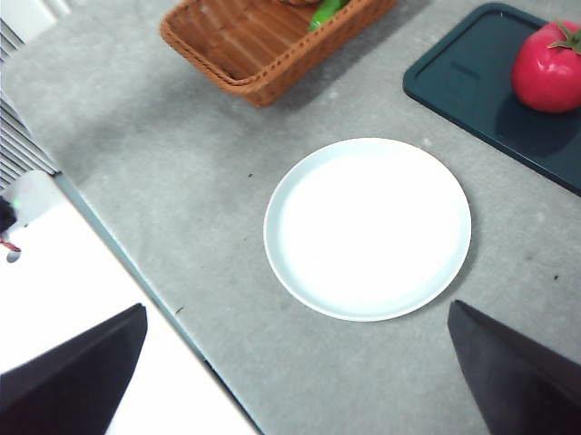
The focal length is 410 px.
Q1. Please give distance of the tray @ <472, 82> from point <99, 335>.
[A] 79.6 centimetres
[B] 44.4 centimetres
[C] 143.0 centimetres
[D] 256.7 centimetres
A1. [B] 44.4 centimetres

Q2. Of point <119, 183> and point <162, 327>, which is a longer way from the camera?
[A] point <162, 327>
[B] point <119, 183>
A2. [B] point <119, 183>

Q3. what is distance of the tray @ <472, 82> to the camera
[A] 23.3 centimetres
[B] 43.6 centimetres
[C] 6.7 centimetres
[D] 12.5 centimetres
A3. [B] 43.6 centimetres

Q4. Please report the distance between the lens and point <332, 123>.
[A] 45.7 centimetres
[B] 28.4 centimetres
[C] 73.5 centimetres
[D] 118.1 centimetres
A4. [A] 45.7 centimetres

Q5. Point <99, 335> or point <549, 48>, which one's closer?
[A] point <549, 48>
[B] point <99, 335>
A5. [B] point <99, 335>

